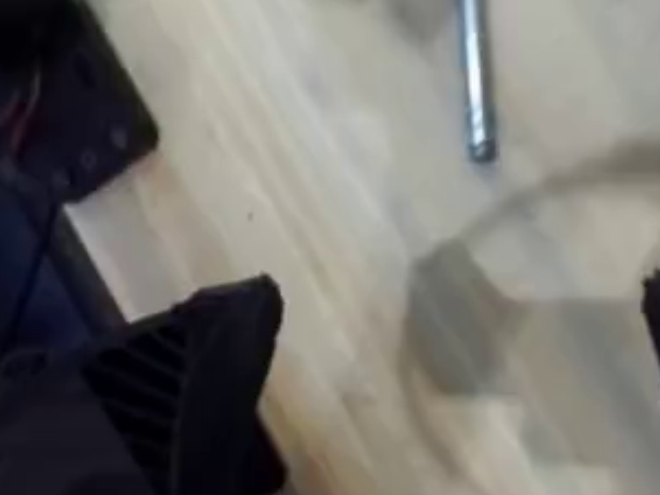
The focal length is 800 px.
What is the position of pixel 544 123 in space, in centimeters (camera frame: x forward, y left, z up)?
(32.7, -9.0, 5.2)

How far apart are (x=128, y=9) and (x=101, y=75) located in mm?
34

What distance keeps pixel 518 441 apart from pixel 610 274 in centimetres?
8.7

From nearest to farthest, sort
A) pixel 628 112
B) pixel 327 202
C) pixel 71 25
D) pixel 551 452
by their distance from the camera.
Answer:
pixel 628 112
pixel 551 452
pixel 327 202
pixel 71 25

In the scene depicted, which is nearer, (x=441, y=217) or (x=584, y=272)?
(x=584, y=272)

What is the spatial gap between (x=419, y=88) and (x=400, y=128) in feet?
0.064

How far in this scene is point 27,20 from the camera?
1.297 feet

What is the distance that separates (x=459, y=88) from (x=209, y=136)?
125 mm

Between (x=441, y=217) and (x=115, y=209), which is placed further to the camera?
(x=115, y=209)

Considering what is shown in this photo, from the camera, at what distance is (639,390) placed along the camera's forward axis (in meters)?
0.325

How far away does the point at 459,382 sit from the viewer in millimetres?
359

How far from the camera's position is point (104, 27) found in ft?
1.348

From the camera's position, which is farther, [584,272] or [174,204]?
[174,204]

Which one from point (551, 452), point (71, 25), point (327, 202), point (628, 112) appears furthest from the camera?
point (71, 25)

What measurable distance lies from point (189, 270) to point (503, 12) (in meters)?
0.196

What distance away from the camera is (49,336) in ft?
1.466

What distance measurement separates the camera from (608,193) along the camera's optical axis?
32.0 centimetres

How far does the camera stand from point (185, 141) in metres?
0.401

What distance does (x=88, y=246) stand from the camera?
0.433m

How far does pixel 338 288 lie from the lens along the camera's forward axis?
1.238ft

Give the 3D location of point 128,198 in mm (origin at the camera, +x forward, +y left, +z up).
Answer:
(419, 98, 25)

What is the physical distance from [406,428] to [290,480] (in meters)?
0.069

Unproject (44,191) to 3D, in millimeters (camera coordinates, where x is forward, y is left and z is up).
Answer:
(428, 140, 28)
